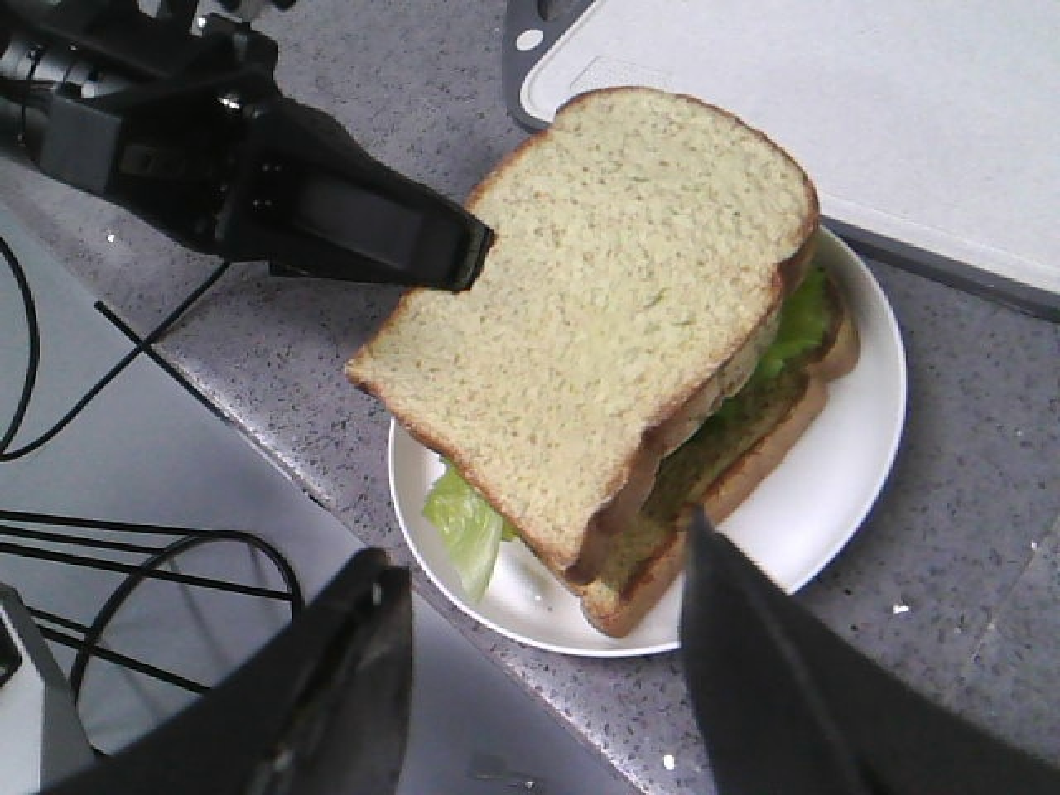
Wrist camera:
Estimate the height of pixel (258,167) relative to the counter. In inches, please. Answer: 5.3 in
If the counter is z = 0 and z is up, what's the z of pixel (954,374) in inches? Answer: 0.0 in
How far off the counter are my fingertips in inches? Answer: 5.9 in
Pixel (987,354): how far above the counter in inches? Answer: 0.0 in
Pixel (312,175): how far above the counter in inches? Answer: 4.9 in
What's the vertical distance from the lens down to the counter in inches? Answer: 10.2 in
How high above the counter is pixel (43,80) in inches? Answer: 6.6 in
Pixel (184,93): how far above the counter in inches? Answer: 6.4 in
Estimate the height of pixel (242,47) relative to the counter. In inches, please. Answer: 5.4 in
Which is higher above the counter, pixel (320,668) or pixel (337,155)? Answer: Pixel (320,668)
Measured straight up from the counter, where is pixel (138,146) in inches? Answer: 6.4 in
